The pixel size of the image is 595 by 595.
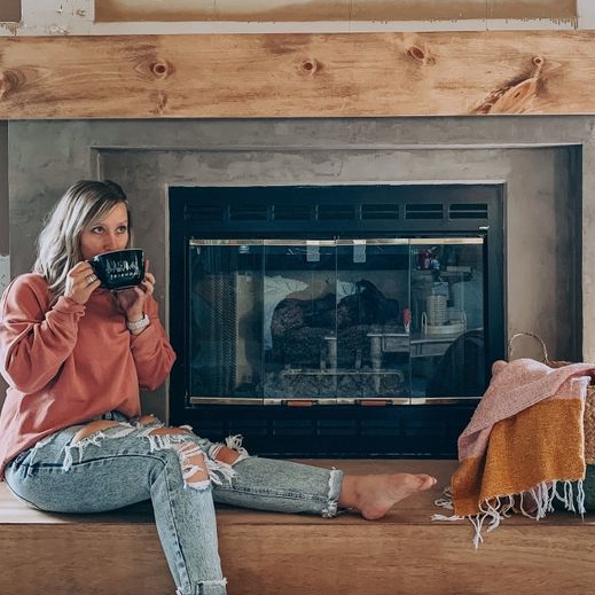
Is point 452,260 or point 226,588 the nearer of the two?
point 226,588

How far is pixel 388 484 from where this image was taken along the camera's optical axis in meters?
1.91

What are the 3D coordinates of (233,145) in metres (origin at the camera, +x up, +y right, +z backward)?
(0.41, -0.17, -2.38)

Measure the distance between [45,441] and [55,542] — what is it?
0.22 metres

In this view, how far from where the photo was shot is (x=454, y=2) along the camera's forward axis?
2.34 meters

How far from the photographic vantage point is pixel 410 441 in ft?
8.15

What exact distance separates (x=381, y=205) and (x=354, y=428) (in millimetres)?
639

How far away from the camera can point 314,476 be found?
1960mm

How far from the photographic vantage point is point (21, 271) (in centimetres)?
241

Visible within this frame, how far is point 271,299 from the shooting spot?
2489 millimetres

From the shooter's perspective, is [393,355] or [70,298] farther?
[393,355]

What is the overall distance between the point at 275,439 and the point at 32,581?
80 cm

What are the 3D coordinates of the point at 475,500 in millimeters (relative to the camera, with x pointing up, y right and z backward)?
(-458, 401, -1947)

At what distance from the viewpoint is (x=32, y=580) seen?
6.37 ft

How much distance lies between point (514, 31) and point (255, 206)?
84 centimetres

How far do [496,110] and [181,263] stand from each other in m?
0.96

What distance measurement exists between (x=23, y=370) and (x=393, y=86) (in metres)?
1.15

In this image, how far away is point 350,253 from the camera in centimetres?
246

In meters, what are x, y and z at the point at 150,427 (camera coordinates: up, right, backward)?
(-0.31, -0.35, -2.09)

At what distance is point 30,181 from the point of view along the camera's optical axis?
7.90 ft

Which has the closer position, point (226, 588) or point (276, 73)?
point (226, 588)
